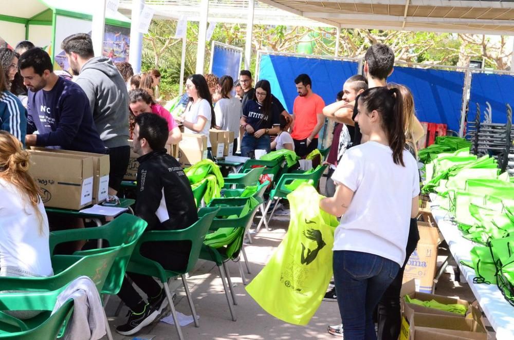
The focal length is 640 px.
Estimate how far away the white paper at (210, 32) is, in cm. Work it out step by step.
Endpoints: (213, 21), (206, 41)
Physical size ≈ 38.3 cm
Size in the image = sqrt((213 - 206)^2 + (41 - 21)^2) = 21 px
Depth = focal length * physical size / size in the image = 640 * 38.3 / 21 = 1167.2 cm
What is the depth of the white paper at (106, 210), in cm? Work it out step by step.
Endpoints: (79, 212), (128, 209)
Physical size ≈ 30.4 cm
Size in the image = sqrt((128 - 79)^2 + (212 - 209)^2) = 49 px
Depth = focal length * physical size / size in the image = 640 * 30.4 / 49 = 397.1 cm
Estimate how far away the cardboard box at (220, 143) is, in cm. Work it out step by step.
Endpoints: (217, 129), (217, 158)
Physical size ≈ 31.0 cm
Size in the image = 158 - 129 = 29 px
Depth = focal length * physical size / size in the image = 640 * 31.0 / 29 = 684.1 cm
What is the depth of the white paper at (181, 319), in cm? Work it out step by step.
Endpoints: (160, 320), (198, 316)
Physical size ≈ 25.5 cm
Size in the image = sqrt((198 - 160)^2 + (320 - 316)^2) = 38 px
Depth = focal length * physical size / size in the image = 640 * 25.5 / 38 = 429.5 cm
